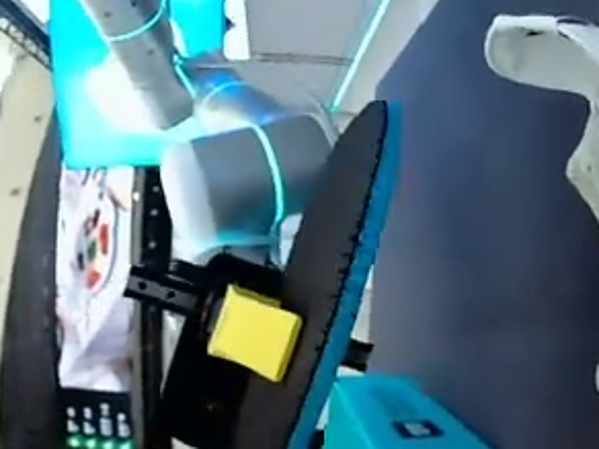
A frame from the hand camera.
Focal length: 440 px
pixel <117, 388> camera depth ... 607 cm
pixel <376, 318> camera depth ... 96 cm
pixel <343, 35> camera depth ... 427 cm
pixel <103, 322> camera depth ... 610 cm
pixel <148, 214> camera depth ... 649 cm
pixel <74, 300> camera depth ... 601 cm
